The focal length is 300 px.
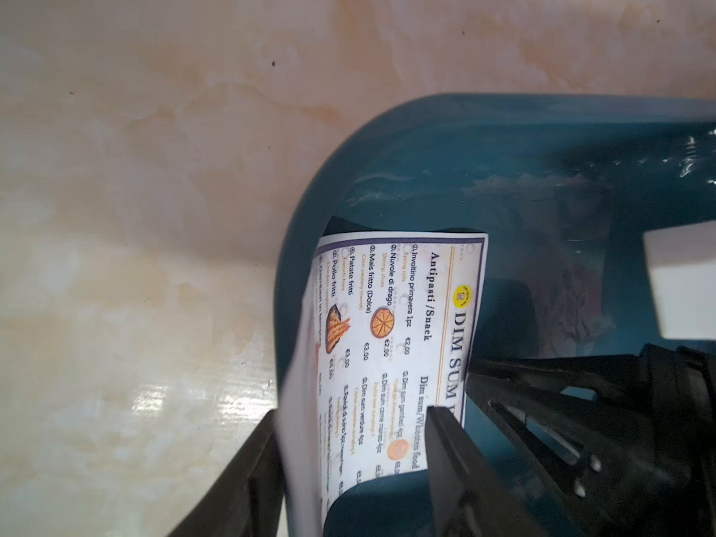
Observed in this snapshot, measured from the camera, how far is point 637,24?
17.3 centimetres

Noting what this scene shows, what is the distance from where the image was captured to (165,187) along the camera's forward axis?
0.118m

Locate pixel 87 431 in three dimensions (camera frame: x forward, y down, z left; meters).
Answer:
(0.129, 0.065, 0.115)

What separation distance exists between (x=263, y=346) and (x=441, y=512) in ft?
0.314

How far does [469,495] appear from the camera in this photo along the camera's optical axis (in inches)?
2.59

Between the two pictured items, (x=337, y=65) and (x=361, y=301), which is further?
(x=361, y=301)

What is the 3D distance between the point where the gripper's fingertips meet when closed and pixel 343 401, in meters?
0.070

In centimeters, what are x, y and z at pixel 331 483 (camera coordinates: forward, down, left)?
(17.3, 11.3, 1.5)

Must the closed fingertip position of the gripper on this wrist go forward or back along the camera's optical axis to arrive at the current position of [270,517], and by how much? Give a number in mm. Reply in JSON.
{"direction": "back", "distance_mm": 18}

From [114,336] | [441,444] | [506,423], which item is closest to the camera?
[441,444]

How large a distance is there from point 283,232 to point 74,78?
0.088 metres

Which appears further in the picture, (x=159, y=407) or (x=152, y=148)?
(x=159, y=407)

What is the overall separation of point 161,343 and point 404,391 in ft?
0.415

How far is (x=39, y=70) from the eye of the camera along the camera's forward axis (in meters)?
0.099

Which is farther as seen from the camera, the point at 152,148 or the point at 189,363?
the point at 189,363

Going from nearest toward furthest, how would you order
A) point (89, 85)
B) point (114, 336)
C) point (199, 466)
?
1. point (89, 85)
2. point (114, 336)
3. point (199, 466)

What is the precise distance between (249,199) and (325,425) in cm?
11.5

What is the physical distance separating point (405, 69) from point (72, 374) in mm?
189

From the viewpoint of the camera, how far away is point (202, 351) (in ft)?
0.449

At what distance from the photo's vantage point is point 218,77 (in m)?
0.115

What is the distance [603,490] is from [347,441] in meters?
0.119

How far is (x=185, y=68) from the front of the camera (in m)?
0.111

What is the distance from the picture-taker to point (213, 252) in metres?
0.129

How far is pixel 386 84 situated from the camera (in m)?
0.136

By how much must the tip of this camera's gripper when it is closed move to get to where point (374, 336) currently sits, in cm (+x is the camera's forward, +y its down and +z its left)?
(6.4, -1.4, -1.0)

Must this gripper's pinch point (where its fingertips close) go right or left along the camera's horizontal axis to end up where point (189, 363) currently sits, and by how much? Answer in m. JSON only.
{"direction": "left", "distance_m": 0.075}

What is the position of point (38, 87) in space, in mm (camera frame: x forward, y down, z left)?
(100, -58, 110)
